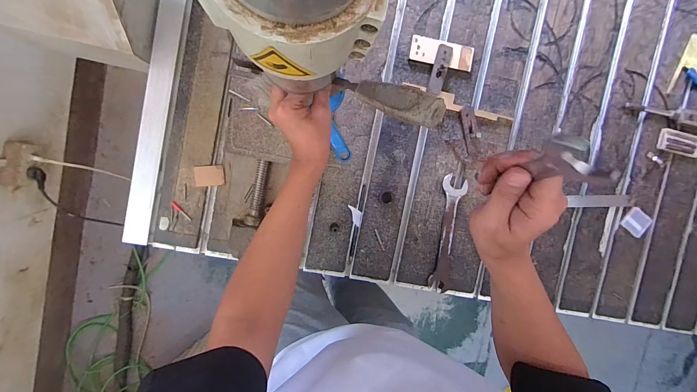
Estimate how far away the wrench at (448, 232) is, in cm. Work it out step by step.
Edges: (453, 174), (430, 287)
Physical size across the line of sight ≈ 25.0 cm
Size in pixels = √((453 − 430)² + (287 − 174)²) = 115 px
Focal length ≈ 310 px
Depth = focal length × physical size ÷ size in pixels = 310 × 25.0 ÷ 115 = 67.4 cm
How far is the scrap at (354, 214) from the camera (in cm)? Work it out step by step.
Edges: (351, 205), (358, 227)
Physical size across the line of sight ≈ 4.8 cm
Size in pixels = √((358 − 351)² + (227 − 205)²) = 23 px
Depth = focal length × physical size ÷ size in pixels = 310 × 4.8 ÷ 23 = 64.7 cm
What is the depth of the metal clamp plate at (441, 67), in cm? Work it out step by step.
Edges: (447, 45), (432, 94)
Physical size across the line of sight ≈ 10.3 cm
Size in pixels = √((447 − 432)² + (94 − 45)²) = 51 px
Depth = focal length × physical size ÷ size in pixels = 310 × 10.3 ÷ 51 = 62.6 cm
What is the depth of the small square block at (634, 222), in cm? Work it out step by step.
Edges: (626, 213), (646, 230)
Physical size across the line of sight ≈ 6.2 cm
Size in pixels = √((646 − 626)² + (230 − 213)²) = 26 px
Depth = focal length × physical size ÷ size in pixels = 310 × 6.2 ÷ 26 = 73.9 cm
